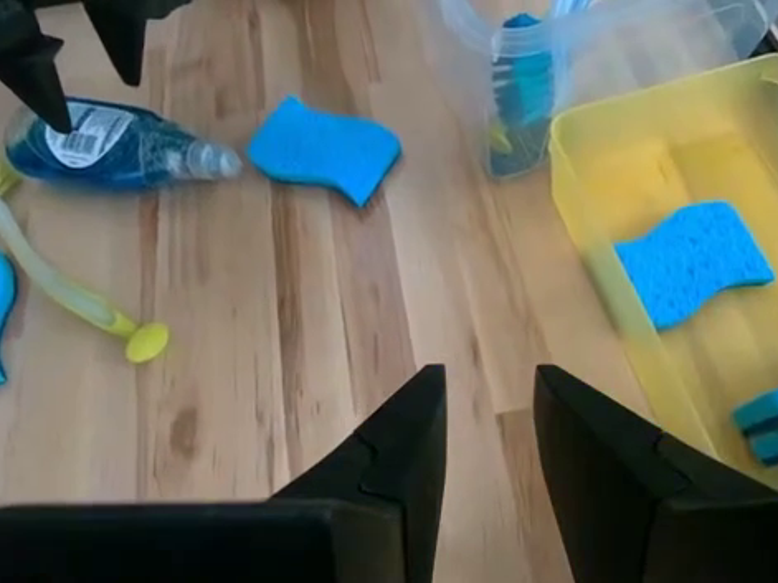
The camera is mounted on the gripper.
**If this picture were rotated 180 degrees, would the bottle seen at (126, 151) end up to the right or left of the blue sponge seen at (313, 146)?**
Right

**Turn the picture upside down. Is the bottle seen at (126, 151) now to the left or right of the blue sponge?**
Right

